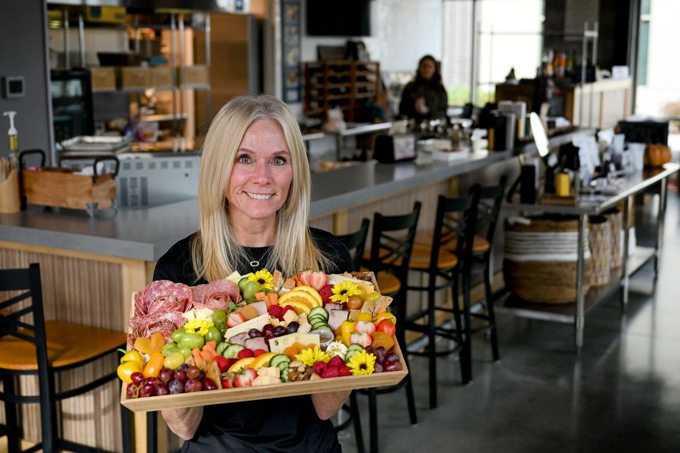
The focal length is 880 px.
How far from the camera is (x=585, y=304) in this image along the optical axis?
5.55 meters

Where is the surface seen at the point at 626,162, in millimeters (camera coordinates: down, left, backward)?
(-480, -2154, -6648)

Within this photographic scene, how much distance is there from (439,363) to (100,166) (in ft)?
8.28

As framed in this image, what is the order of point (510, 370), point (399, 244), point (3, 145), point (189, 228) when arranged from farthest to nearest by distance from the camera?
point (3, 145) → point (510, 370) → point (399, 244) → point (189, 228)

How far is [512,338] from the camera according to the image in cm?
564

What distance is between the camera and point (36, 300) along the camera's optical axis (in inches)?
118

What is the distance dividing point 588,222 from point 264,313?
4.57 meters

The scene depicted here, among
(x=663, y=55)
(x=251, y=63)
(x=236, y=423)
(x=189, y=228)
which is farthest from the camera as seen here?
(x=663, y=55)

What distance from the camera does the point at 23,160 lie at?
12.4 ft

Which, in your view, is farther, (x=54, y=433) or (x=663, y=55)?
(x=663, y=55)

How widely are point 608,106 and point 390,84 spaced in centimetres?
276

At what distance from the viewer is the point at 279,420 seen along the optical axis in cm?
189

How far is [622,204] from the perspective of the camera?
6.93 metres

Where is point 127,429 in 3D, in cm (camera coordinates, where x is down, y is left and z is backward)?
(77, 81, -334)

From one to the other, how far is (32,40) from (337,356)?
213 inches

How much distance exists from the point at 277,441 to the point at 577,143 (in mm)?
4570

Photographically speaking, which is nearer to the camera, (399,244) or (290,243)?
(290,243)

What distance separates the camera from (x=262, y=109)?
197cm

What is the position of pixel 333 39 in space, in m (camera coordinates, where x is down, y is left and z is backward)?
(-2.22, 0.08, -10.41)

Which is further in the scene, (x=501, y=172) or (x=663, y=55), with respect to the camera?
(x=663, y=55)

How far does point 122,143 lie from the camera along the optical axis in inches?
255

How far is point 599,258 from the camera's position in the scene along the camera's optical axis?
19.4ft

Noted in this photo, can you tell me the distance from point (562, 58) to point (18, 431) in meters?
7.32
